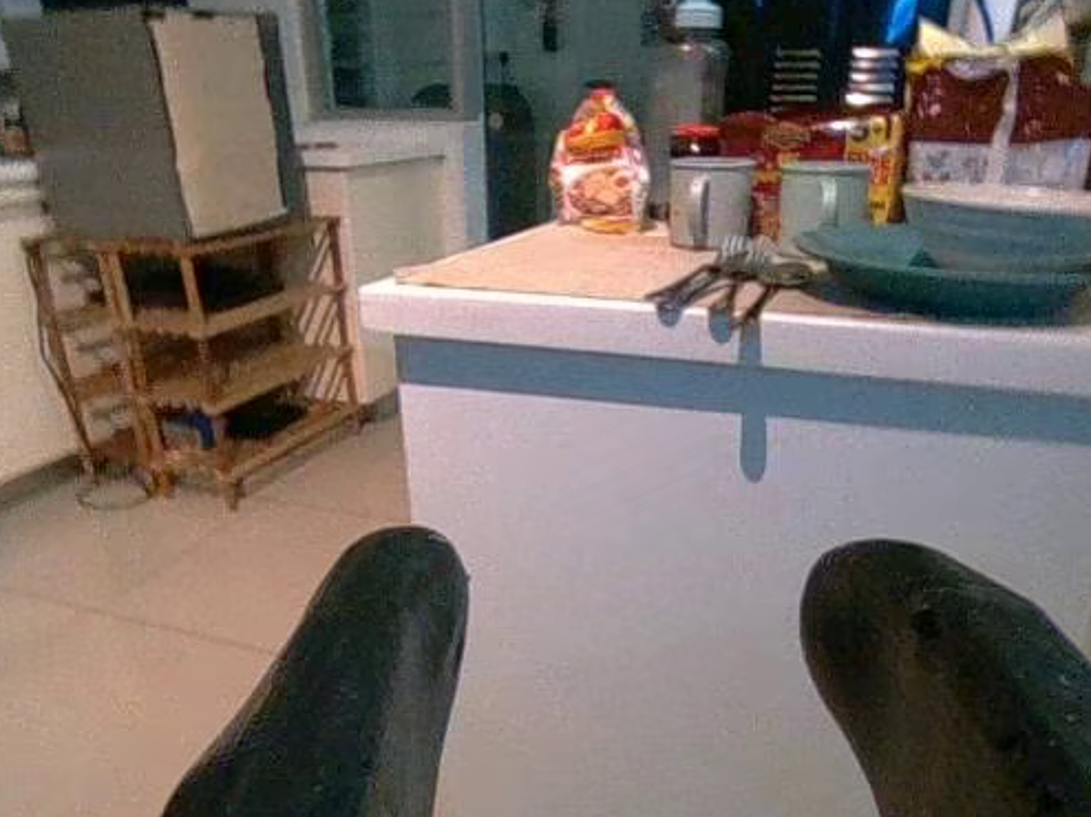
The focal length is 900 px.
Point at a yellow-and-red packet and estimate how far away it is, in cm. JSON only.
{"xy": [601, 166], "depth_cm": 92.2}
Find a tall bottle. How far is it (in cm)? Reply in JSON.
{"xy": [692, 67], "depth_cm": 96.4}
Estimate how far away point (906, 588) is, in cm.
8.5
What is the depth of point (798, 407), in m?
0.601
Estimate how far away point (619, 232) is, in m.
0.931
